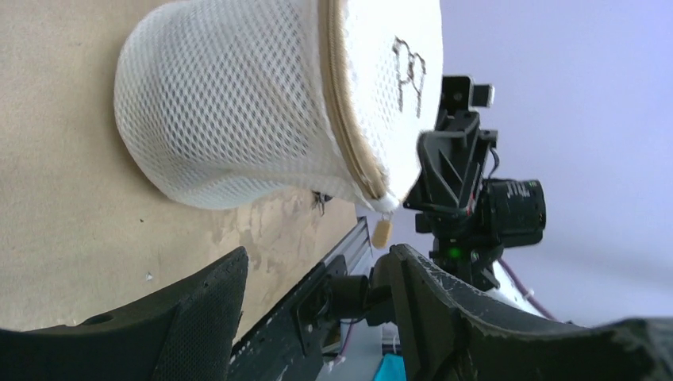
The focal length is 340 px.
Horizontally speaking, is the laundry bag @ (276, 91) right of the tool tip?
No
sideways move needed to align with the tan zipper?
Right 1.7 cm
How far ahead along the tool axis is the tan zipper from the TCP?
Approx. 3.9 cm
